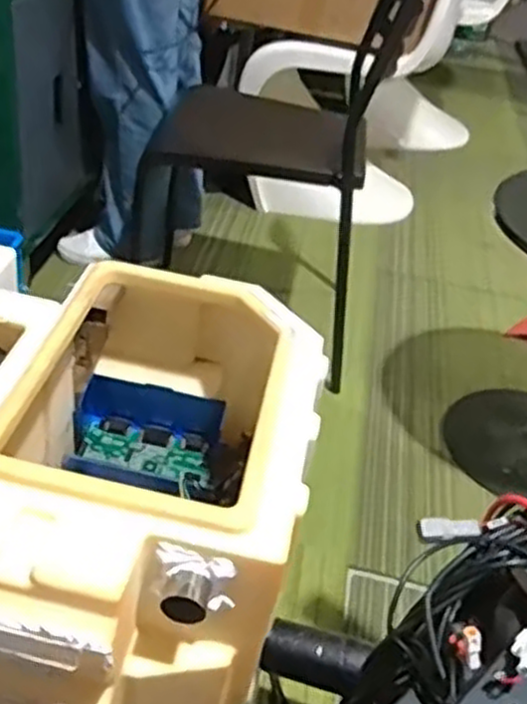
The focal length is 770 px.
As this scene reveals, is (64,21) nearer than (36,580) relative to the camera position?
No

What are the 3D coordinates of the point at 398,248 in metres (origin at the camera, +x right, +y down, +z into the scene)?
(0.347, -0.265, 2.088)

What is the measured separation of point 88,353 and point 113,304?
54mm

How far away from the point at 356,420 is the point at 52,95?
2.896ft

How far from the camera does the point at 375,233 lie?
2135mm

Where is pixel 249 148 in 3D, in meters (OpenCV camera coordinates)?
(-0.036, -0.444, 1.747)

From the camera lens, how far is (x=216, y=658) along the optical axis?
0.535m

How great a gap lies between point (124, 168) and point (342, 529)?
88.7 cm

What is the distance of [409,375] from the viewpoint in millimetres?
1648

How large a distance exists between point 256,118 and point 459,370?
2.324ft

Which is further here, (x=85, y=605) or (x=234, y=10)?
(x=234, y=10)

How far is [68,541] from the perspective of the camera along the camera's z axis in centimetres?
46.5

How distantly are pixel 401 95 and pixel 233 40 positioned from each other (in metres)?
0.667

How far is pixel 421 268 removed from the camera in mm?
2015

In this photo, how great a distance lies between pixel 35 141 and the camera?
152.6 centimetres

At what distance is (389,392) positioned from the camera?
1594mm

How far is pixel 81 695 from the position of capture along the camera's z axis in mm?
489

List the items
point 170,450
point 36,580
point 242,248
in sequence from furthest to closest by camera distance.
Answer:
point 242,248 > point 170,450 > point 36,580

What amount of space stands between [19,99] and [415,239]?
44.70 inches

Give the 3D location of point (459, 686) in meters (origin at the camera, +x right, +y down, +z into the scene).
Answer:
(0.114, 0.195, 0.445)

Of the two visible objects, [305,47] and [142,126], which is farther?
[305,47]

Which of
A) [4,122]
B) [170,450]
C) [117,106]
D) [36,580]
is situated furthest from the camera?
[117,106]

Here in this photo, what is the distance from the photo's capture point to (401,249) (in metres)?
2.086
